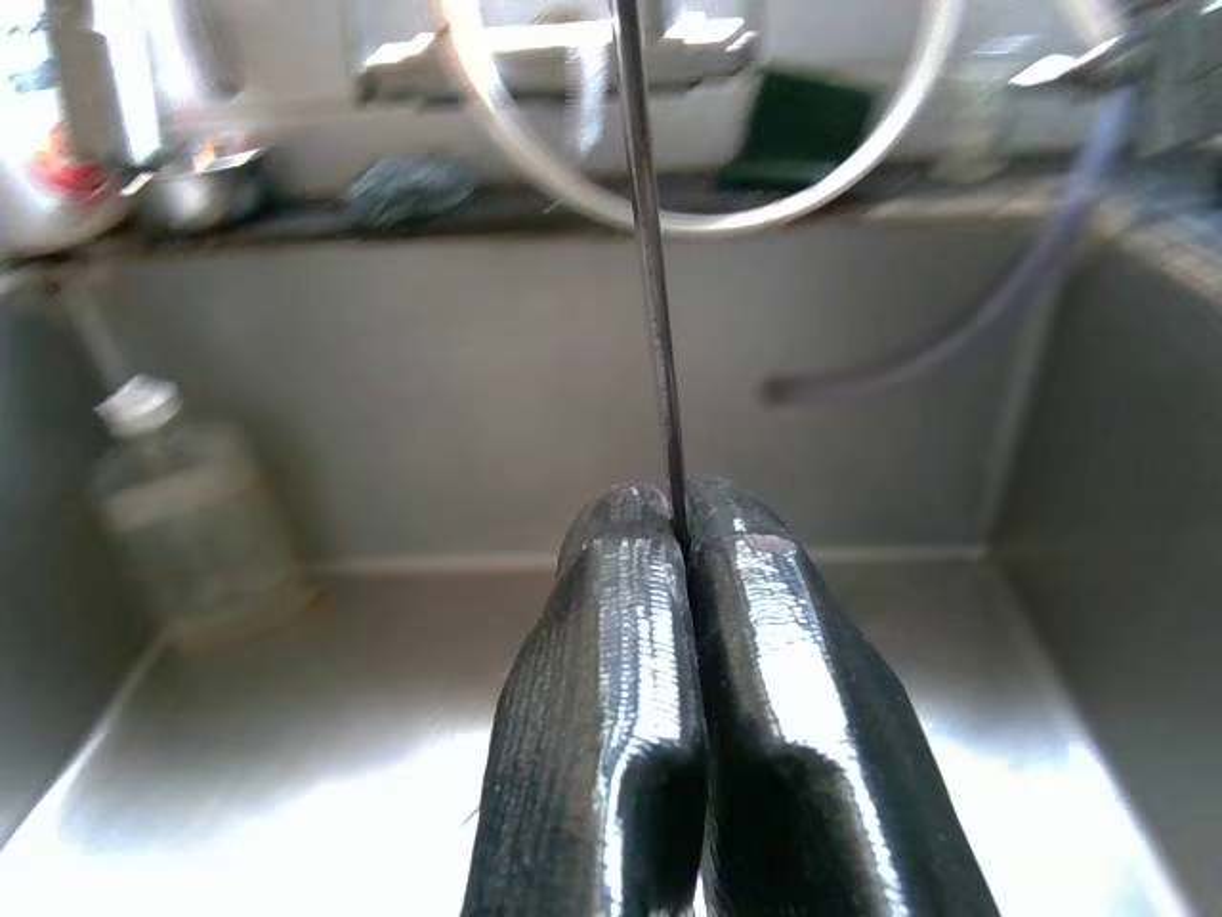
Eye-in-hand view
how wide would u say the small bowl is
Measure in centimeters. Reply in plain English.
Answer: roughly 3.4 cm
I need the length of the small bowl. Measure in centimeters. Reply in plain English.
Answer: Around 6.8 cm, longest side.
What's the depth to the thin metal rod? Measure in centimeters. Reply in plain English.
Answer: Close to 7.9 cm.
